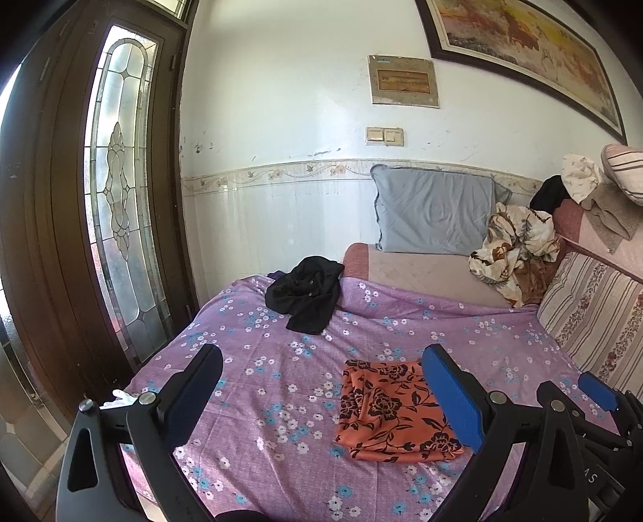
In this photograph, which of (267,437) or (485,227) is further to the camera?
(485,227)

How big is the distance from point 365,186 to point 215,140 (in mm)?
815

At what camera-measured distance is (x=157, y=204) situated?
95.0 centimetres

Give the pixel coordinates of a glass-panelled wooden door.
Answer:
(116, 201)

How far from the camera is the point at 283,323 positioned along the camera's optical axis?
822 mm

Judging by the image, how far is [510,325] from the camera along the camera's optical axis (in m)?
0.709

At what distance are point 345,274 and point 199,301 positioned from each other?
0.892m

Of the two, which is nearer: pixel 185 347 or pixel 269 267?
pixel 185 347

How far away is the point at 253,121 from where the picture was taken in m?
1.012

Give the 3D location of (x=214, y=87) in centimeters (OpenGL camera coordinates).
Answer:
(-57.6, 102.0, -95.0)

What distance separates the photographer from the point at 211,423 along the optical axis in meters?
0.414

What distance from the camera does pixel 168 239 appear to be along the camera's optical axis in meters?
1.057

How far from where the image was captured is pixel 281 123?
100.3 centimetres

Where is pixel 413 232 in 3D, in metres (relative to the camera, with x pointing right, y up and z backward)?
(0.378, 0.177, -0.948)

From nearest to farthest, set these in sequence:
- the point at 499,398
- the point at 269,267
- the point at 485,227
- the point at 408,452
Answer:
the point at 499,398 → the point at 408,452 → the point at 485,227 → the point at 269,267

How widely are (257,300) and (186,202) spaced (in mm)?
713

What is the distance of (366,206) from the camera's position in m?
1.065

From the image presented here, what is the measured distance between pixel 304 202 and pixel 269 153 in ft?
0.978
